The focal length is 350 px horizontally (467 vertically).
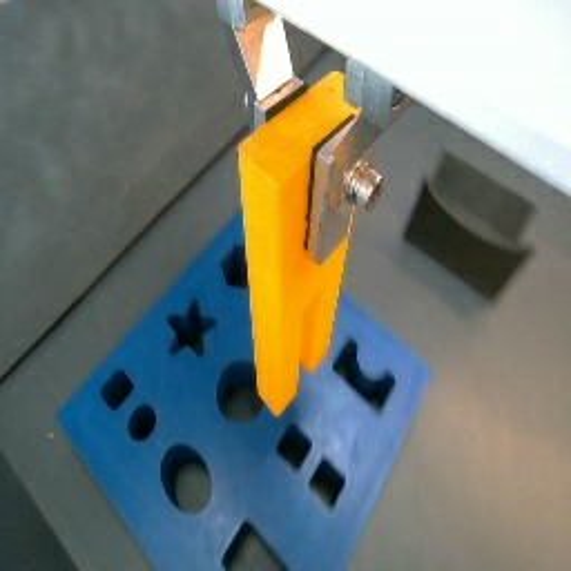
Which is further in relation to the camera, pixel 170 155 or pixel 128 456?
pixel 170 155

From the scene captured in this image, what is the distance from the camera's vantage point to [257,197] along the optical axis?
125 mm

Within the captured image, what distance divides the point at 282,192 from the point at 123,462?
0.762ft

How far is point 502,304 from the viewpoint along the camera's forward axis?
1.299ft

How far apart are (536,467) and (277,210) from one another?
34.6 centimetres

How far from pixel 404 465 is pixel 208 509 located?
180 millimetres

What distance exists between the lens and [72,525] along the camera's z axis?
0.29 m

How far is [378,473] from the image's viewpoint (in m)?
0.27

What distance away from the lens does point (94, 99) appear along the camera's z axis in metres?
0.38

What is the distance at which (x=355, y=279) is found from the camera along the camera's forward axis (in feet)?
1.33

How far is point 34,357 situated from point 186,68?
30.9 centimetres

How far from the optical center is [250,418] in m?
0.33

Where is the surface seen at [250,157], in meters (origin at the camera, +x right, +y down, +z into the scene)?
(-0.010, -0.034, 0.119)

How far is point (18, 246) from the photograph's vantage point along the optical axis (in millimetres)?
341

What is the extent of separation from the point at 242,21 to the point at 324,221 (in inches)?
2.26

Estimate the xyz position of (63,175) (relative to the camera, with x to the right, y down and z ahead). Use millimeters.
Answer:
(-226, -89, 363)

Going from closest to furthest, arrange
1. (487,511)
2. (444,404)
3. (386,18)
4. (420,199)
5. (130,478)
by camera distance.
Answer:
(386,18) < (130,478) < (487,511) < (444,404) < (420,199)

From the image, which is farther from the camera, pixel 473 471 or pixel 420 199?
pixel 420 199

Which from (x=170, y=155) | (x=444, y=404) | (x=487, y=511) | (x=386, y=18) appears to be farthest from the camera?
(x=170, y=155)

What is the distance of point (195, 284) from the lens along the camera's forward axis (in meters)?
0.34

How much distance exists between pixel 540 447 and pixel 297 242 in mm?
334

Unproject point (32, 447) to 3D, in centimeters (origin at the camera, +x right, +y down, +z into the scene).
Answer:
(-22.8, 11.0, 31.9)

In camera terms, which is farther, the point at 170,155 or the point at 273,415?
the point at 170,155
